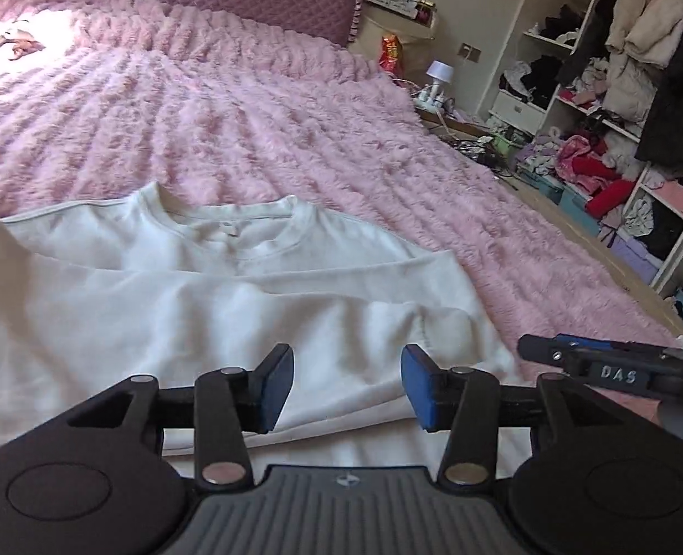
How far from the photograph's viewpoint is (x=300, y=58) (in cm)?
138.4

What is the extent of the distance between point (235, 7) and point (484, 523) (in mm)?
1974

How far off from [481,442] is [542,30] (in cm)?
311.7

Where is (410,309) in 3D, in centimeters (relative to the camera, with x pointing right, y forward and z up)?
(6.0, 35.7, -2.8)

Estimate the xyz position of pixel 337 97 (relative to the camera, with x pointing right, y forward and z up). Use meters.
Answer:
(-0.013, 1.213, 0.565)

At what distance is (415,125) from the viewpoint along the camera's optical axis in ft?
3.91

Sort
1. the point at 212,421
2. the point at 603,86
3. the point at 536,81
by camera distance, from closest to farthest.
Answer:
the point at 212,421
the point at 603,86
the point at 536,81

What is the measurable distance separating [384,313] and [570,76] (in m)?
2.48

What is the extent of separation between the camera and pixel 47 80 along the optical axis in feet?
2.11

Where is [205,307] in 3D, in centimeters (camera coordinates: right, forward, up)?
(-10.2, 29.9, -2.3)

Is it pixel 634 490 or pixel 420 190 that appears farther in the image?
pixel 420 190

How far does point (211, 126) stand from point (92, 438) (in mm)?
698

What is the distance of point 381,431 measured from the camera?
0.26 metres

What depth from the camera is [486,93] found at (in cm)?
255.7

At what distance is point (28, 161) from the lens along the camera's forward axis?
0.38 m

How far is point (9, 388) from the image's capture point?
0.18m

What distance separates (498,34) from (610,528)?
2975 mm

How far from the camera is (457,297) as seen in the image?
0.42 meters

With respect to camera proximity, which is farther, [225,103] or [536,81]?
[536,81]

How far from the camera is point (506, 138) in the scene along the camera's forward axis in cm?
247.2

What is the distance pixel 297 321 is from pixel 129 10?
163.1 cm

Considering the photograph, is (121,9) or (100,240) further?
(121,9)

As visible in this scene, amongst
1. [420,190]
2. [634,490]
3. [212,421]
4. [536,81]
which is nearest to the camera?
[634,490]
